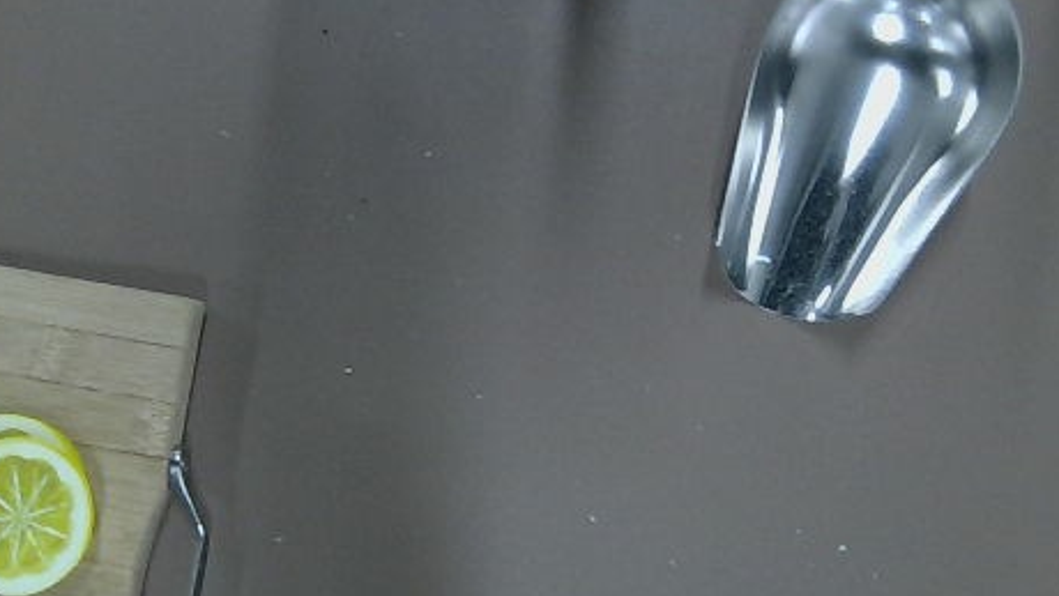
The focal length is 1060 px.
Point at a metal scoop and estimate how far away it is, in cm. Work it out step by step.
Pixel: (885, 83)
Endpoints: (777, 13), (1019, 86)
Size in the image = sqrt((1019 - 777)^2 + (86 - 13)^2) = 253 px
Actual size ≈ 9.5 cm
Depth = focal length * actual size / size in the image = 1060 * 9.5 / 253 = 39.8 cm
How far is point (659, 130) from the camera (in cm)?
44.4
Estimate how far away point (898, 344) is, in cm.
44.0
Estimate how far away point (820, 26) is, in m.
0.41
